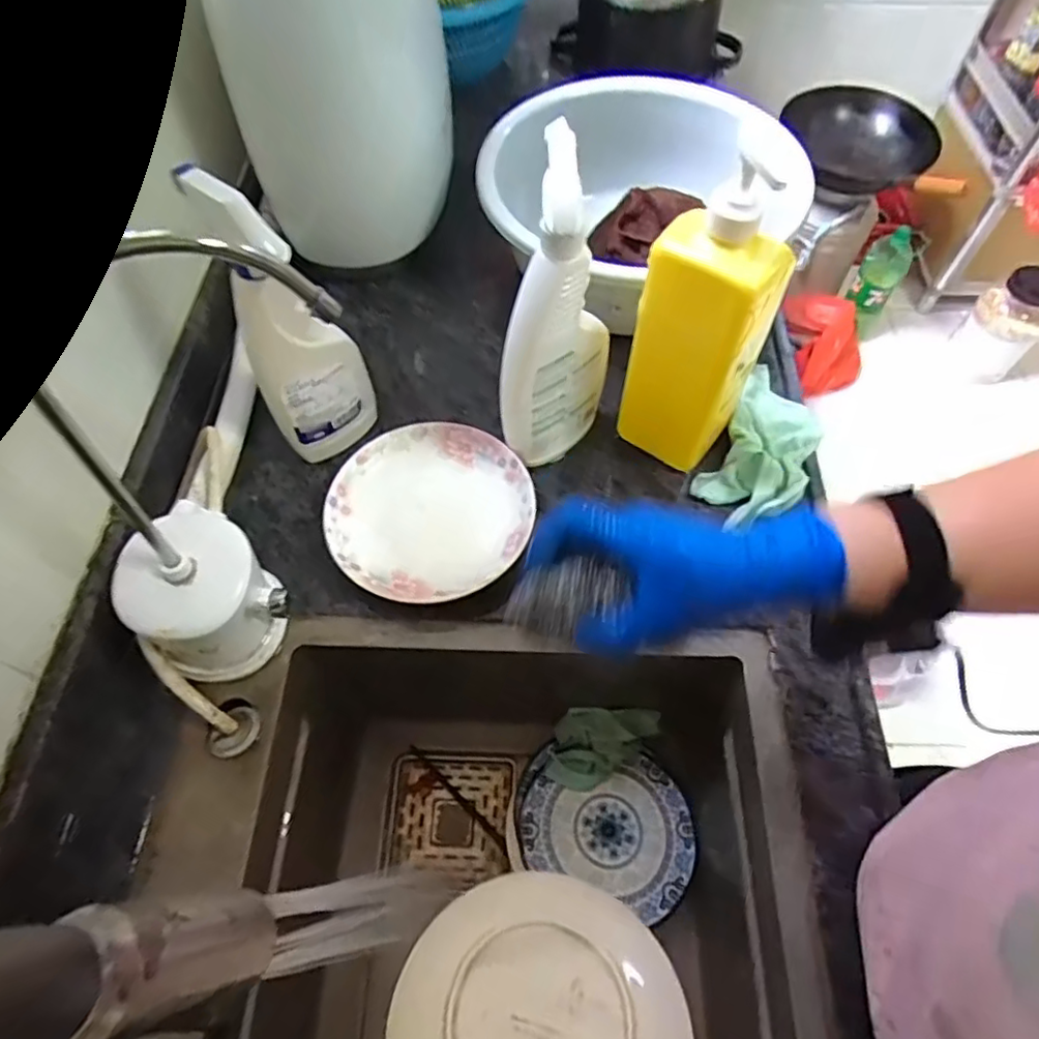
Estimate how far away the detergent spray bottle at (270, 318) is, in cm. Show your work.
Endpoints: (193, 164), (339, 455)
Actual size ≈ 26.1 cm
Apparent size = √((339 − 193)² + (455 − 164)²) = 326 px
Focal length ≈ 650 px
Depth = focal length × actual size / apparent size = 650 × 26.1 / 326 = 52.0 cm
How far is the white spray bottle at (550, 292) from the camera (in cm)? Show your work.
Endpoints: (574, 133), (513, 450)
Actual size ≈ 25.1 cm
Apparent size = √((574 − 513)² + (450 − 133)²) = 323 px
Depth = focal length × actual size / apparent size = 650 × 25.1 / 323 = 50.5 cm
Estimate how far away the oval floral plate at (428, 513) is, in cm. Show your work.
Endpoints: (321, 513), (536, 513)
Actual size ≈ 18.7 cm
Apparent size = 536 − 321 = 215 px
Depth = focal length × actual size / apparent size = 650 × 18.7 / 215 = 56.5 cm
